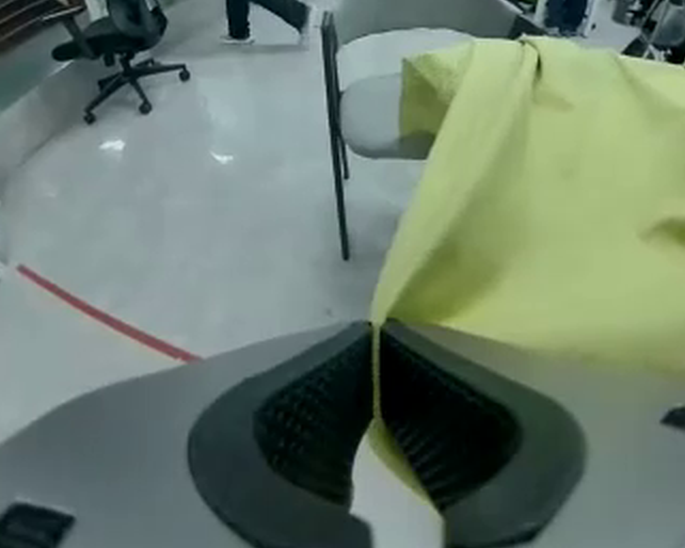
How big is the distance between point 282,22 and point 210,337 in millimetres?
2469

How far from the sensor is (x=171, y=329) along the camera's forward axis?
35.23 inches

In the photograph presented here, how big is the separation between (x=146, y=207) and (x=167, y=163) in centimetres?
24.8

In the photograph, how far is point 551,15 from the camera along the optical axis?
5.455 feet

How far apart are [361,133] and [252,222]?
0.588 meters

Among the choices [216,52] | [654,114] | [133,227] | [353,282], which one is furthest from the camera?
[216,52]

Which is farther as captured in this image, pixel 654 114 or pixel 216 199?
pixel 216 199

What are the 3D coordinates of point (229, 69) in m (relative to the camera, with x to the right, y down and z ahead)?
(-0.729, -1.198, 1.634)

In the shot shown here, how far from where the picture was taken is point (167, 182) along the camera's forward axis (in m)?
1.177

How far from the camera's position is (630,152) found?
0.200 m

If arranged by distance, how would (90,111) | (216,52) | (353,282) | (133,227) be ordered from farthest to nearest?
(216,52) > (90,111) > (133,227) > (353,282)

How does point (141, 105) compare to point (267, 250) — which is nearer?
point (267, 250)

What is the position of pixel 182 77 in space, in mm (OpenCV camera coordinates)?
(-1006, -1109, 1584)

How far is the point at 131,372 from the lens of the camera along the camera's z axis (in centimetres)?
83.8

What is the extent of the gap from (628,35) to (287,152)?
12.086 ft

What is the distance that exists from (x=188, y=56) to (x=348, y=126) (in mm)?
1997

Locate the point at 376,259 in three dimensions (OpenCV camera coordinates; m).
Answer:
(0.100, -0.042, 0.958)

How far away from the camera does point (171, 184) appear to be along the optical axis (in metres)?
1.168

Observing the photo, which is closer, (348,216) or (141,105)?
(348,216)

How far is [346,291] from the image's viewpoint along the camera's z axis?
3.016 feet

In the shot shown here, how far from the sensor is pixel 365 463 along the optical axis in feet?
2.376

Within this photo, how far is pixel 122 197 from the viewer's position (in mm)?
1148

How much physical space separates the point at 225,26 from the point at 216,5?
1.503 feet
